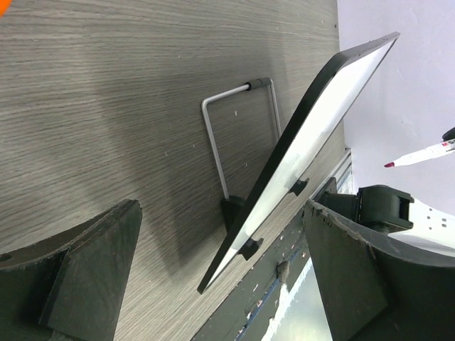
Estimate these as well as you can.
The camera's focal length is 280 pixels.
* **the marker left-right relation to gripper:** Right
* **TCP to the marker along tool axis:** 70 mm
